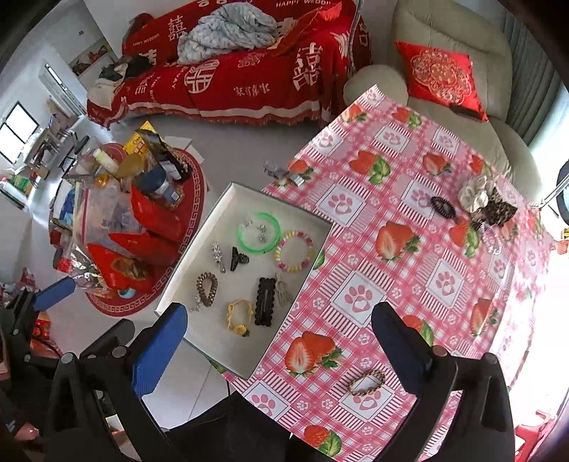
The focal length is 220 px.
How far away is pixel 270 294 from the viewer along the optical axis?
35.0 centimetres

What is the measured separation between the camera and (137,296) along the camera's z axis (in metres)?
0.62

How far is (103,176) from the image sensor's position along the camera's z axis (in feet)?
2.10

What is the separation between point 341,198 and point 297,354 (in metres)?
0.29

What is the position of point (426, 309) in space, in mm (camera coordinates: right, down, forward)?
(255, 116, 302)

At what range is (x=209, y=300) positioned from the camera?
1.125 ft

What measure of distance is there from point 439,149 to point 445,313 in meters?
0.40

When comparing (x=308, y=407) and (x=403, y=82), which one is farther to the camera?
(x=403, y=82)

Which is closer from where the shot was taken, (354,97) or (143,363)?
(143,363)

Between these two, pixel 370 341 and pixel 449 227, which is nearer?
pixel 370 341

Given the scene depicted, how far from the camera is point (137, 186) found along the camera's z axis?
0.61m

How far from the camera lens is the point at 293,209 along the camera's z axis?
14.83 inches

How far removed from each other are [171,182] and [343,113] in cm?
56.6

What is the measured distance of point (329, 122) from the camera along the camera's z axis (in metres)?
0.94

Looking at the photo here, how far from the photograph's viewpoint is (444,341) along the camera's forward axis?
274 mm

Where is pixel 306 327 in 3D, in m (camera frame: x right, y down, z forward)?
(0.045, 0.137, 0.332)

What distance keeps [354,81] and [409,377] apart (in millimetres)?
918

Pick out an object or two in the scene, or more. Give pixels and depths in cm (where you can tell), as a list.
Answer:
- yellow bracelet [239, 316]
- gold-brown bracelet [366, 382]
- pastel bead bracelet [294, 250]
- brown coil tie [207, 289]
- black hair tie [443, 207]
- cluttered round table [193, 184]: 74.1 cm
